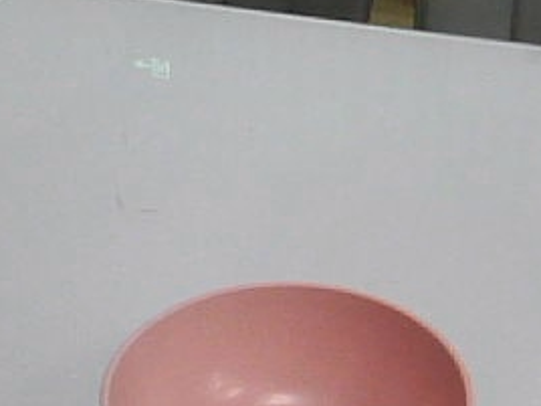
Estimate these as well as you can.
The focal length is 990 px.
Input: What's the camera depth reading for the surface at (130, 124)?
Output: 0.707 m
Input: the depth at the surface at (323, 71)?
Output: 0.807 m
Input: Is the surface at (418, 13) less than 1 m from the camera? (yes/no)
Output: no
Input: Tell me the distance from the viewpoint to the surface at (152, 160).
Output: 0.656 m
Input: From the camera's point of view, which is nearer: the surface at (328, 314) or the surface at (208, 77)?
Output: the surface at (328, 314)
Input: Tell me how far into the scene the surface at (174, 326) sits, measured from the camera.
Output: 0.398 m
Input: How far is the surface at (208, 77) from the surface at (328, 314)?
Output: 0.408 m
